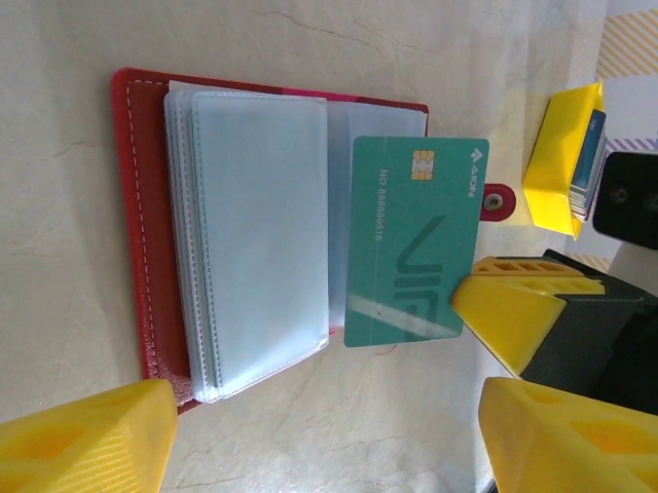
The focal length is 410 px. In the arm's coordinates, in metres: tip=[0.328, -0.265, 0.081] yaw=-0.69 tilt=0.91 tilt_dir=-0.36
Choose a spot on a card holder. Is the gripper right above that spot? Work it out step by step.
Card holder: at (138, 204)
Spot straight below the gripper: (205, 345)
Gap right in the image: about -0.013 m
Gap up in the image: about 0.044 m
Image right, in the arm's axes = (cos(yaw), sin(yaw)) = (cos(-0.69), sin(-0.69)) = (0.771, -0.637)
Image up, in the arm's axes = (-sin(yaw), cos(yaw)) = (0.637, 0.771)
Move = gap right * image right + gap up * image up = -0.013 * (0.771, -0.637) + 0.044 * (0.637, 0.771) = (0.018, 0.042) m
New position = tip + move = (0.328, -0.265) + (0.018, 0.042) = (0.346, -0.223) m
Length of the move = sqrt(0.018^2 + 0.042^2) = 0.046 m
Lined up (within 0.02 m)? 0.046 >= 0.02, so no
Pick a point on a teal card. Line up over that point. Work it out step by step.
Teal card: at (411, 241)
Spot straight below the gripper: (205, 345)
Gap right in the image: about 0.078 m
Gap up in the image: about 0.024 m
Image right, in the arm's axes = (cos(yaw), sin(yaw)) = (cos(-0.69), sin(-0.69)) = (0.771, -0.637)
Image up, in the arm's axes = (-sin(yaw), cos(yaw)) = (0.637, 0.771)
Move = gap right * image right + gap up * image up = 0.078 * (0.771, -0.637) + 0.024 * (0.637, 0.771) = (0.075, -0.031) m
New position = tip + move = (0.328, -0.265) + (0.075, -0.031) = (0.403, -0.296) m
Length of the move = sqrt(0.075^2 + (-0.031)^2) = 0.081 m
Lined up before the move (within 0.02 m)? 0.081 >= 0.02, so no
